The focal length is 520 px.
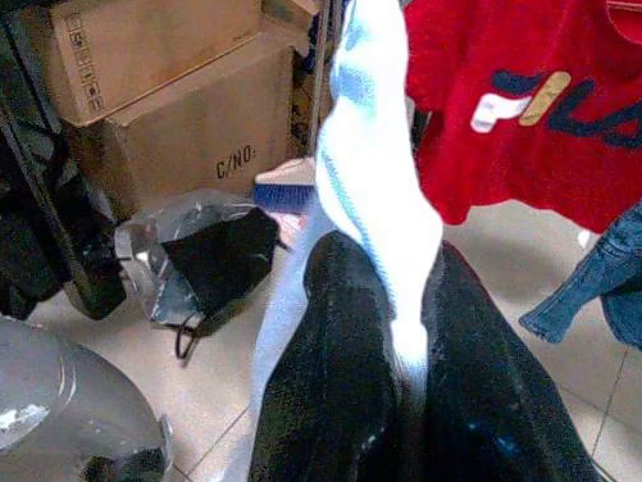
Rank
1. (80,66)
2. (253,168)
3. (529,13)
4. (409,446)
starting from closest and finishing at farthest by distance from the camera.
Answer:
1. (409,446)
2. (529,13)
3. (80,66)
4. (253,168)

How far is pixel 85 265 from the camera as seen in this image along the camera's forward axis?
1.013m

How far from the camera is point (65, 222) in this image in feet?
3.120

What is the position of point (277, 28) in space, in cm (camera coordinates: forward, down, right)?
(111.7, -46.8, -9.8)

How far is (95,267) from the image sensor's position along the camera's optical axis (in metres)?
1.035

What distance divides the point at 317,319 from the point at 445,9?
48.9 cm

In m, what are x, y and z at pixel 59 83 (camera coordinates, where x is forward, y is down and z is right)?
(0.846, -0.257, -0.427)

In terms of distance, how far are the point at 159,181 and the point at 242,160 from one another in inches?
8.01

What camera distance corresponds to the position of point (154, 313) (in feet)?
3.403

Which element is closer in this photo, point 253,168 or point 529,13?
point 529,13

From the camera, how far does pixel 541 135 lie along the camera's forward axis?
0.588 m

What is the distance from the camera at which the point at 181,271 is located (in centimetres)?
97.0

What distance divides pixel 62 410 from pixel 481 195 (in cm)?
51.3

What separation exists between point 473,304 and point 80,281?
41.95 inches

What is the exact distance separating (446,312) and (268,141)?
1147 millimetres

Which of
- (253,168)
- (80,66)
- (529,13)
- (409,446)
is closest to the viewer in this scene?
(409,446)

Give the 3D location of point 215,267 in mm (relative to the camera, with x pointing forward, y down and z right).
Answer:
(995, 48, -201)

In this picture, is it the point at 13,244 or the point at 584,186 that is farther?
the point at 13,244

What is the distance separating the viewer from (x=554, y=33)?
0.487 metres

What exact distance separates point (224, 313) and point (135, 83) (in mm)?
476

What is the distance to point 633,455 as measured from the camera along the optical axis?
0.880 meters

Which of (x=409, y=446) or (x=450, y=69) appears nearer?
(x=409, y=446)

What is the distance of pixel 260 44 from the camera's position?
1.076m
